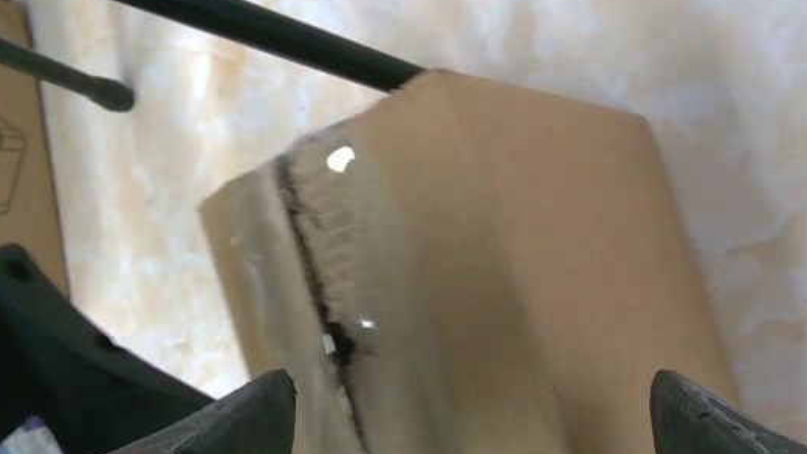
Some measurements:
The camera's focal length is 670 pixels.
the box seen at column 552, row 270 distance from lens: 15.1 centimetres
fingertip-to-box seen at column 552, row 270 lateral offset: right: 1.8 centimetres
